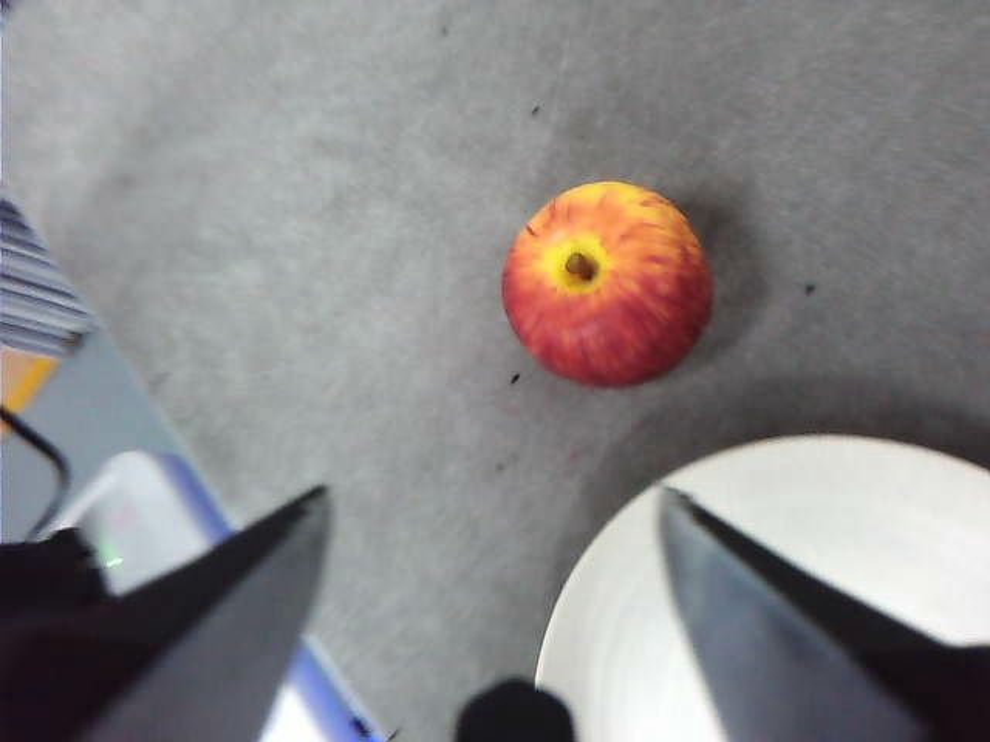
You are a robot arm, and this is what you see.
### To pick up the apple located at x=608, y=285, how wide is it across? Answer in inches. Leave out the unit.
2.7

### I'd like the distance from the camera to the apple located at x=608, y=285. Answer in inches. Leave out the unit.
8.7

